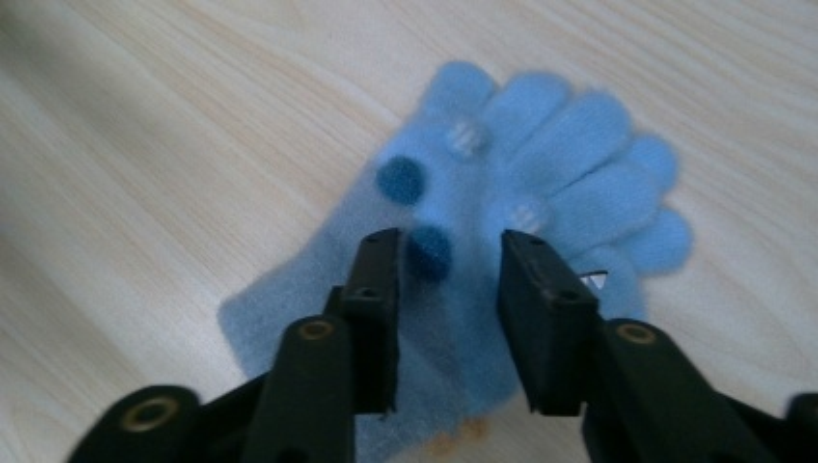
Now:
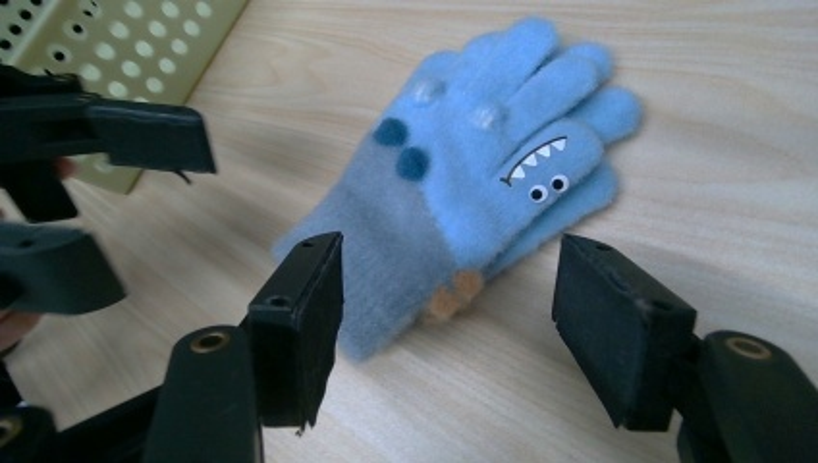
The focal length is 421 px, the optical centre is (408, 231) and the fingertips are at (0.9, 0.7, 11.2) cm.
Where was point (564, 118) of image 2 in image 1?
[609, 245]
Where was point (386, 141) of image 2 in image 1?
[395, 195]
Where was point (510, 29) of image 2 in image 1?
[582, 99]
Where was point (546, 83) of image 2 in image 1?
[601, 195]
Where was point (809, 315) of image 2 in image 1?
out of view
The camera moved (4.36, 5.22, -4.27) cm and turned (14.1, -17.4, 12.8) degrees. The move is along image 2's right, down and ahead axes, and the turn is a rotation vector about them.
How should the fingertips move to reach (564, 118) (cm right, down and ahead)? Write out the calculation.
Same point in image 1: (609, 245)
Lens distortion: small
With the camera's turn undone = (609, 245) rotated by (-14.1, 17.4, -12.8) degrees = (819, 293)
Disparity in x = 819 - 564 = 255 px
Pixels from centre = 819 - 408 = 411 px
Depth = (focal length · move right - pixels from centre · move ahead) / disparity = (421 · 4.36 - 411 · (-4.27)) / 255 = (1835.56 - (-1754.97)) / 255 = 3590.53 / 255 = 14.1 cm
Right of the camera = (x - centre x) · depth / focal length = (564 - 408) · 14.1 / 421 = 5.2 cm
Down from the camera = (y - centre y) · depth / focal length = (118 - 231) · 14.1 / 421 = -3.8 cm
Offset = (right, down, depth) - fingertips = (5.2, -3.8, 14.1) - (0.9, 0.7, 11.2) = (4.3, -4.5, 2.9) cm
Between the fingers? no
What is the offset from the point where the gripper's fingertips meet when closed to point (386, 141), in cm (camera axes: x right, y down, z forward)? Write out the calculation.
Same point in image 1: (395, 195)
Lens distortion: small
With the camera's turn undone = (395, 195) rotated by (-14.1, 17.4, -12.8) degrees = (530, 289)
Disparity in y = 289 - 141 = 148 px
Pixels from centre = 289 - 231 = 58 px
Depth = (focal length · move down - pixels from centre · move ahead) / disparity = (421 · 5.22 - 58 · (-4.27)) / 148 = (2197.62 - (-247.66)) / 148 = 2445.28 / 148 = 16.5 cm
Right of the camera = (x - centre x) · depth / focal length = (386 - 408) · 16.5 / 421 = -0.9 cm
Down from the camera = (y - centre y) · depth / focal length = (141 - 231) · 16.5 / 421 = -3.5 cm
Offset = (right, down, depth) - fingertips = (-0.9, -3.5, 16.5) - (0.9, 0.7, 11.2) = (-1.8, -4.2, 5.3) cm
Between the fingers? no
